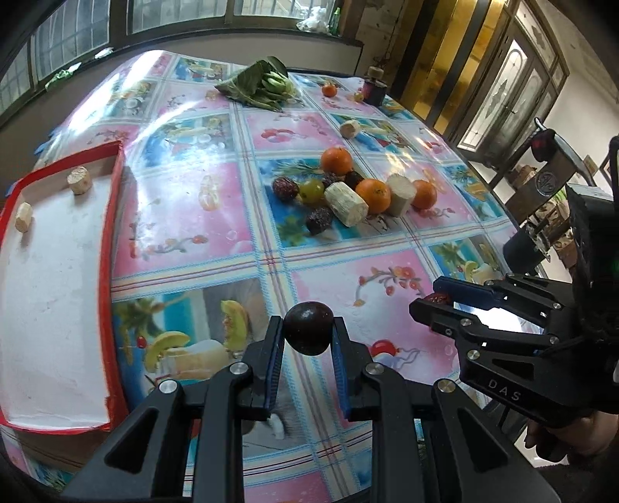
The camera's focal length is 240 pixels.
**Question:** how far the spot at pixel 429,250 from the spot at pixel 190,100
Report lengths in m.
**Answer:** My estimate is 0.444 meters.

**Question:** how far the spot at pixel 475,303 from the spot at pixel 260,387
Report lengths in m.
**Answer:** My estimate is 0.163 meters.

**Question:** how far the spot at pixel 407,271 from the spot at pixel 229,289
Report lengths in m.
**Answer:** My estimate is 0.154 meters.

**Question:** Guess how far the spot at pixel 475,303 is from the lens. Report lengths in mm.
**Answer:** About 147 millimeters.

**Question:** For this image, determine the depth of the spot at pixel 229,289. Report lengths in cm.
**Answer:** 16.5 centimeters from the camera.

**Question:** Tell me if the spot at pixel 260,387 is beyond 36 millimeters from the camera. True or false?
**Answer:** true

